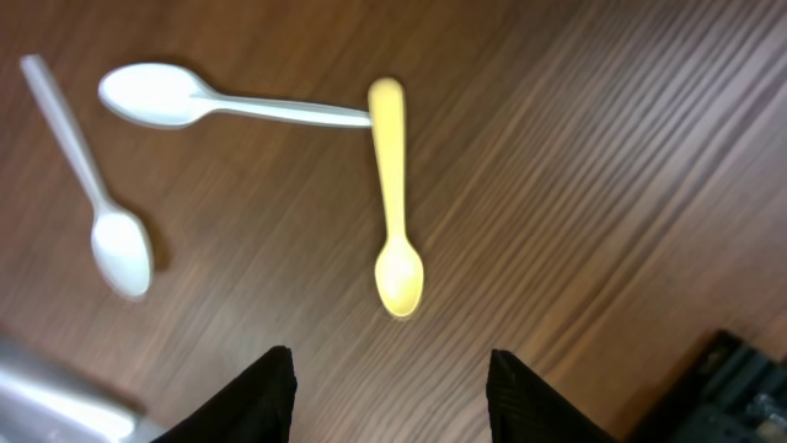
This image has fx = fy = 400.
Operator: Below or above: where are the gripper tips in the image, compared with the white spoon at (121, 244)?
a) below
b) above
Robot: a
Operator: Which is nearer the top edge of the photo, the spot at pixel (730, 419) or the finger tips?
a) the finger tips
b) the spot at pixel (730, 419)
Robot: a
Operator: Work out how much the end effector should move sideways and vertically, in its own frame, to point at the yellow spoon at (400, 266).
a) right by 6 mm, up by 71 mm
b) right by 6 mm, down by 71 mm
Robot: b
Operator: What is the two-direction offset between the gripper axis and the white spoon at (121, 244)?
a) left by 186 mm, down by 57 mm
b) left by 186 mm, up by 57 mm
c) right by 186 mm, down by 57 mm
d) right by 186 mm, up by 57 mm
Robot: a
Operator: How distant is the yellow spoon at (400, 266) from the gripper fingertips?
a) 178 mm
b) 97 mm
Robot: a
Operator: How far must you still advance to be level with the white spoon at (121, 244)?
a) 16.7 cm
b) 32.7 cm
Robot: a
